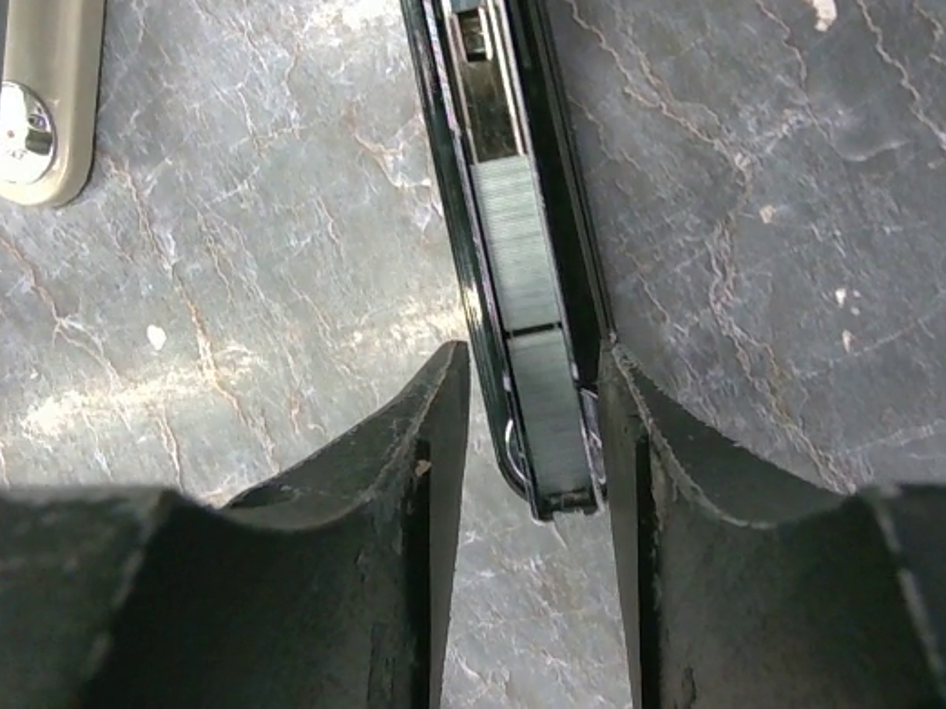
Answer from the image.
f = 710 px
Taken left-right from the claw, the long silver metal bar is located 13.3 centimeters to the left.
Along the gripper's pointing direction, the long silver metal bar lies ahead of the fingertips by 9.8 centimeters.
